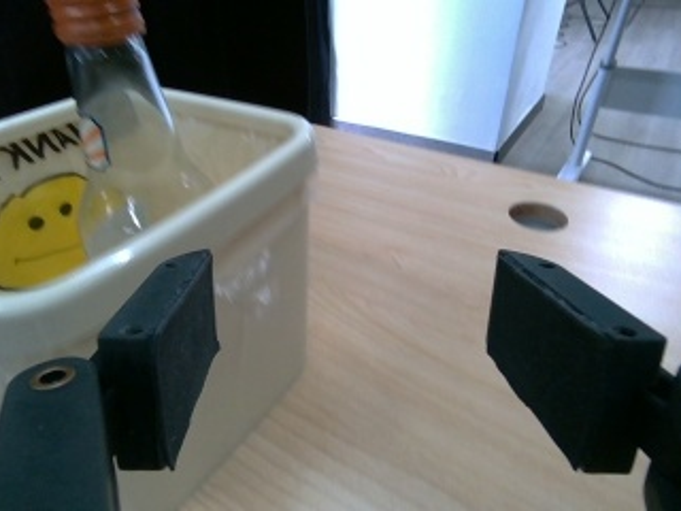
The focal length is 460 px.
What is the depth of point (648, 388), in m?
0.069
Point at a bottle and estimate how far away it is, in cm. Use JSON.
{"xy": [145, 179], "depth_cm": 17.2}
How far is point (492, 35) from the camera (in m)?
1.564
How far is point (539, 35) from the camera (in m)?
1.774
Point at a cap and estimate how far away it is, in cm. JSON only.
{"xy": [92, 22], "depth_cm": 14.5}
